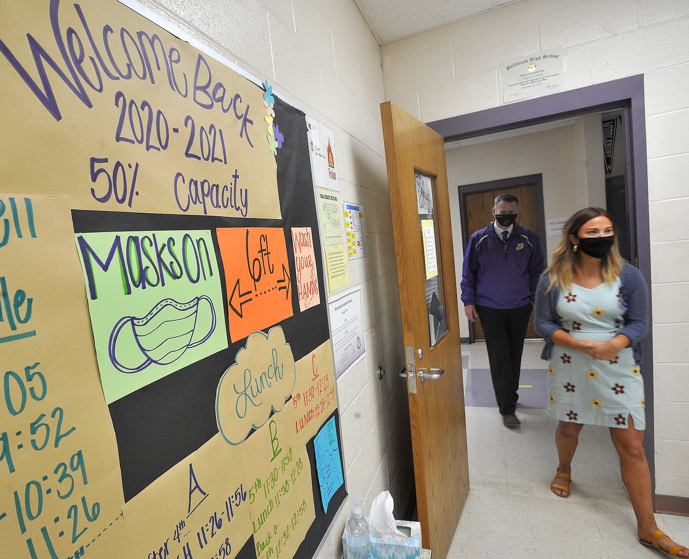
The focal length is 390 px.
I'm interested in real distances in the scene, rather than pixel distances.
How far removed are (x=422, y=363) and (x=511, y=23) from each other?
1.76 meters

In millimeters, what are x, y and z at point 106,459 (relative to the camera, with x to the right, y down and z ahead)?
(-293, 221, 475)

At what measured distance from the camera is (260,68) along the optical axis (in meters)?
0.93

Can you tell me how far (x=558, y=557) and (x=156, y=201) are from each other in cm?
218

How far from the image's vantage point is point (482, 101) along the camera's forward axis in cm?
207

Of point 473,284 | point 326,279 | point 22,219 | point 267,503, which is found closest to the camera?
point 22,219

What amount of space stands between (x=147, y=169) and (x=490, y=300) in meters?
2.71

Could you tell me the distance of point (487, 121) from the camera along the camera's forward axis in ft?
6.76

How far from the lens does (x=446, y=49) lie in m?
2.09

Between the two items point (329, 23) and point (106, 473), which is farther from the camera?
point (329, 23)

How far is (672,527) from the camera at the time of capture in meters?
1.87

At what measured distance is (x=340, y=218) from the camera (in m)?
1.38

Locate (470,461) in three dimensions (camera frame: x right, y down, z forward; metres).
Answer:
(0.83, 1.20, 2.57)

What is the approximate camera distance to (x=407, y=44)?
215 cm

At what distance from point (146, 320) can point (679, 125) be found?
2.30 meters

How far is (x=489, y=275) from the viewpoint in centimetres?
290

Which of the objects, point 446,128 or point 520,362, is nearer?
point 446,128

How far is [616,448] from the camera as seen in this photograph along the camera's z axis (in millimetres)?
1836

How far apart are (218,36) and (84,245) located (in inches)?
22.5

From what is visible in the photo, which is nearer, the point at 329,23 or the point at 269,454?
the point at 269,454

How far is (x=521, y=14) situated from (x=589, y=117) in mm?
2666

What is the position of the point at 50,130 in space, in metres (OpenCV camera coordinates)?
(-0.33, -0.17, 0.44)

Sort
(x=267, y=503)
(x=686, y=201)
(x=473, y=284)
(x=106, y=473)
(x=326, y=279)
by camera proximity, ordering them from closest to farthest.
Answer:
(x=106, y=473) < (x=267, y=503) < (x=326, y=279) < (x=686, y=201) < (x=473, y=284)
